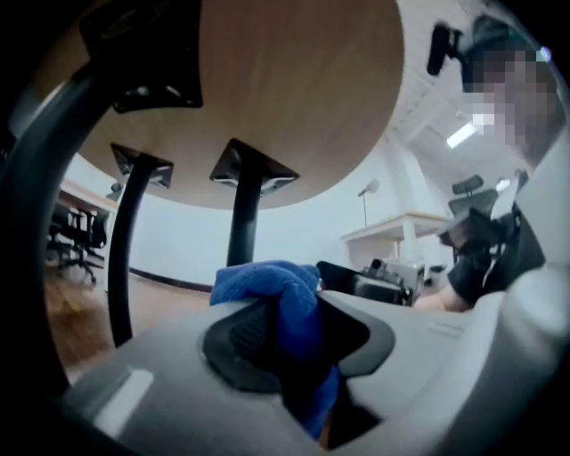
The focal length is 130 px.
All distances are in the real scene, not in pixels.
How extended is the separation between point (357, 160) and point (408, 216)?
2.329 feet

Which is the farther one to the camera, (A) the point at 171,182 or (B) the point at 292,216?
(B) the point at 292,216

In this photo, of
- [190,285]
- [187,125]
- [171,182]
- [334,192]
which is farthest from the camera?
[334,192]

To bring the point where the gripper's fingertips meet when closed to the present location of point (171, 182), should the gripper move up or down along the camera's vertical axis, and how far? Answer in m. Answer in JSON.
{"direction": "up", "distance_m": 0.222}

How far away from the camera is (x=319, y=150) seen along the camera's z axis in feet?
1.038

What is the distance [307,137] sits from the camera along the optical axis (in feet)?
0.901

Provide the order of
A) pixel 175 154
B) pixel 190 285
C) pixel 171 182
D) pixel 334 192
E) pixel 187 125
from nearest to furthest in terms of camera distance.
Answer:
pixel 187 125 → pixel 175 154 → pixel 171 182 → pixel 190 285 → pixel 334 192

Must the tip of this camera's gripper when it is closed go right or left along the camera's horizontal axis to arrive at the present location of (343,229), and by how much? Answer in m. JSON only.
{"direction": "right", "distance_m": 0.697}

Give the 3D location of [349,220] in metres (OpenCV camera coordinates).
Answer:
(0.815, -0.103, 1.767)

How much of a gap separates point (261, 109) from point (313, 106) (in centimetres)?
9.7

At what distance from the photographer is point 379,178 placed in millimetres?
2042

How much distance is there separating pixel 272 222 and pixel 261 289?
4.876ft

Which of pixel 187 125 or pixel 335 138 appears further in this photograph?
pixel 335 138

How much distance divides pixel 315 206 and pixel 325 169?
4.320ft

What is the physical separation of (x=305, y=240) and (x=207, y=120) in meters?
1.492

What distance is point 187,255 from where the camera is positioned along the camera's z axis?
1.296 metres

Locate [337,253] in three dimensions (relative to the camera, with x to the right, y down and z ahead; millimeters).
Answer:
(598, 329, 1658)

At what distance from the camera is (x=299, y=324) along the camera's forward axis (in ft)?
0.245

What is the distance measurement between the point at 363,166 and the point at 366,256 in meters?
1.472

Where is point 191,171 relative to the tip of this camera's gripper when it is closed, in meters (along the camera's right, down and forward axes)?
(-0.316, -0.229, 0.233)

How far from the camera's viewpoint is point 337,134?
264mm

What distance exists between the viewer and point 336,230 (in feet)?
5.588

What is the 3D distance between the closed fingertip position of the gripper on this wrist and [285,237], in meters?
1.457

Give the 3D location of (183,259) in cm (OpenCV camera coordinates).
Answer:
(-122.8, 36.4, 127.4)

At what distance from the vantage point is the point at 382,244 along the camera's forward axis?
5.832 ft

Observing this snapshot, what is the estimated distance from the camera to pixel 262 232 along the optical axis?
151.6 cm

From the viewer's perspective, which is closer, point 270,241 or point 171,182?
point 171,182
